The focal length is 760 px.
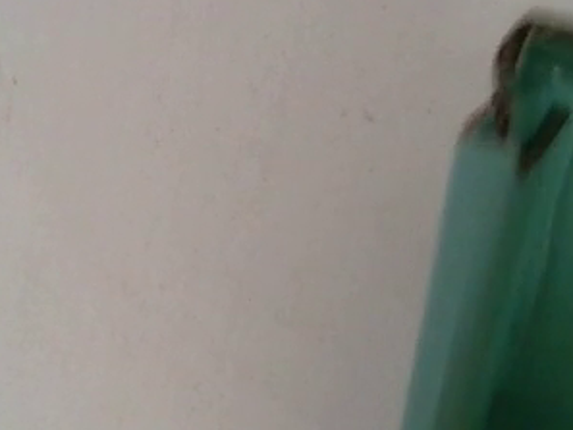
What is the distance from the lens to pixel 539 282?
9.3 cm

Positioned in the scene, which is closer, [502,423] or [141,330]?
[502,423]

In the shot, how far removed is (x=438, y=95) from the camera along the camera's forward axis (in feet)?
0.337

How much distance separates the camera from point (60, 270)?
0.527ft

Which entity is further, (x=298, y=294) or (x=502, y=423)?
(x=298, y=294)

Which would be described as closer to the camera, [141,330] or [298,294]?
[298,294]

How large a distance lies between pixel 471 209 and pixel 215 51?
0.170 feet

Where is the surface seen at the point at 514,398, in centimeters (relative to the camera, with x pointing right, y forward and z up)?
(3.0, 9.7, -2.4)

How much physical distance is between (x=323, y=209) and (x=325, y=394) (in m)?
0.032

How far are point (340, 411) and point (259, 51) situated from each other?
0.198ft

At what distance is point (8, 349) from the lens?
0.588ft

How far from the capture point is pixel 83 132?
146mm

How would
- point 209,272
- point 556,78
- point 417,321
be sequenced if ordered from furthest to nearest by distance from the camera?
point 209,272, point 417,321, point 556,78

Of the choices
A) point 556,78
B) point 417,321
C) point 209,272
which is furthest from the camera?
point 209,272

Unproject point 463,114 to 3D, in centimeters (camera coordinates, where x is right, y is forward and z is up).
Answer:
(2.4, 10.1, 1.4)

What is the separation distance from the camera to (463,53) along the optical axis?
99 millimetres

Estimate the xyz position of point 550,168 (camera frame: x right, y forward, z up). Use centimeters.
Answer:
(3.1, 8.8, 0.5)

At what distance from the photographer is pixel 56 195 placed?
15.5 cm

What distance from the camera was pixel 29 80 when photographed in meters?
0.152

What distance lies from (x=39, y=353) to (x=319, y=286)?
3.18 inches

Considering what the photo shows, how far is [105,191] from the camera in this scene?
5.77 inches

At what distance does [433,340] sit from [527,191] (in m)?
0.026
